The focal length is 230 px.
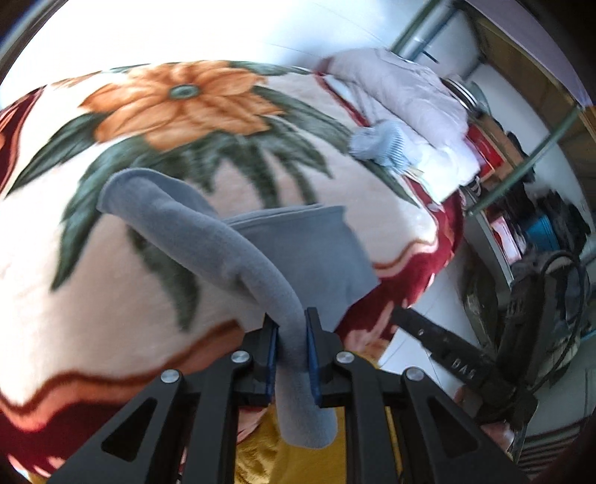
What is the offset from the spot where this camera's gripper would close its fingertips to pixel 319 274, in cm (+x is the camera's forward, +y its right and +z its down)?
(15.0, 3.8, -0.9)

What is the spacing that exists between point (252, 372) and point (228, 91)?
0.603 m

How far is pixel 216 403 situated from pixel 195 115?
481 mm

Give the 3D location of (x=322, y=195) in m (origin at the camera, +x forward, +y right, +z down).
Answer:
(0.355, 0.054, -0.093)

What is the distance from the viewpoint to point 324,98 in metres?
0.615

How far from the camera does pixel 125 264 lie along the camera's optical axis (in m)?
0.198

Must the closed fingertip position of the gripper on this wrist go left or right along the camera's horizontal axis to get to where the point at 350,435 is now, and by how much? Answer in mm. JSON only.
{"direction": "right", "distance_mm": 18}

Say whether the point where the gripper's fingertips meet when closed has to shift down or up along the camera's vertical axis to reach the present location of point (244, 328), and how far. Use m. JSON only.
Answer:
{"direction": "down", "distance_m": 0.043}

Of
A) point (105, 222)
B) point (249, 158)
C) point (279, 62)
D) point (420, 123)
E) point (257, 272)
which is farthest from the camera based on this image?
point (279, 62)

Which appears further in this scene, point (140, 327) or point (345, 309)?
point (345, 309)

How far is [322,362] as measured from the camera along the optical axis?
0.251 feet

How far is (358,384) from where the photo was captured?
0.064 metres

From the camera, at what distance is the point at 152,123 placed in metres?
0.324

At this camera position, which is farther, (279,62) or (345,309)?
(279,62)

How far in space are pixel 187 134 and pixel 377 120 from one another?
0.622 meters

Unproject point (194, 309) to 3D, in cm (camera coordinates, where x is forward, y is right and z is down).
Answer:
(21.5, -9.6, 5.7)

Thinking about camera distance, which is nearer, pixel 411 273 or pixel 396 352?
pixel 411 273

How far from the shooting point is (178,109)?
1.202ft

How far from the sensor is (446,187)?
2.039ft

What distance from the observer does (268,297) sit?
3.82 inches

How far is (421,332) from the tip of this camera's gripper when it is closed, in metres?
0.123

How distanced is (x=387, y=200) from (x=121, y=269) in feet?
1.596

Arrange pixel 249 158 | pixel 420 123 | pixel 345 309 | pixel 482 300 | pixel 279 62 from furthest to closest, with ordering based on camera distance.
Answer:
1. pixel 482 300
2. pixel 279 62
3. pixel 420 123
4. pixel 249 158
5. pixel 345 309

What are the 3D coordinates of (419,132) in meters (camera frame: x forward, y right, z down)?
(0.593, 0.439, -0.408)

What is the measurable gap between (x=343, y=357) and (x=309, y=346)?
1.9 centimetres

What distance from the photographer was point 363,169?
453mm

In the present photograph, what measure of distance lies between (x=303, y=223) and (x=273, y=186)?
80 mm
